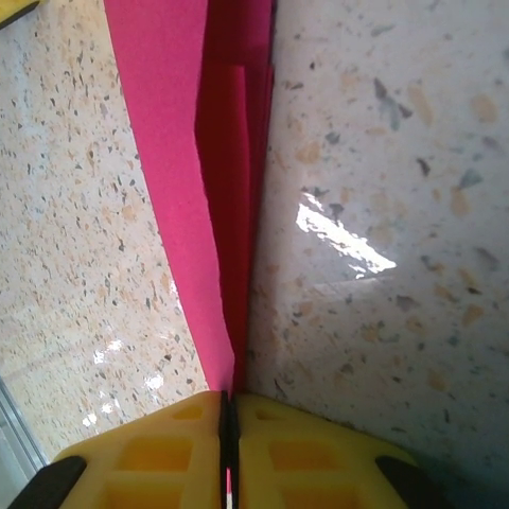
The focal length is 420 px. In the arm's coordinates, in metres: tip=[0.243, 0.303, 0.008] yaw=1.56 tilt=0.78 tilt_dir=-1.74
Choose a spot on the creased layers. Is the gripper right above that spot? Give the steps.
Creased layers: at (200, 158)
Where the gripper would land: (236, 407)
Gap right in the image ≈ -0.003 m
Gap up in the image ≈ 0.056 m
Image right, in the arm's axes = (cos(yaw), sin(yaw)) = (cos(1.56), sin(1.56)) = (0.011, 1.000)
Image up, in the arm's axes = (-sin(yaw), cos(yaw)) = (-1.000, 0.011)
Move = gap right × image right + gap up × image up = -0.003 × (0.011, 1.000) + 0.056 × (-1.000, 0.011) = (-0.056, -0.002) m
New position = tip + move = (0.243, 0.303) + (-0.056, -0.002) = (0.187, 0.301) m
Distance to move = √((-0.056)² + (-0.002)²) = 0.056 m
Lined up (within 0.02 m)? 0.056 ≥ 0.02, so no
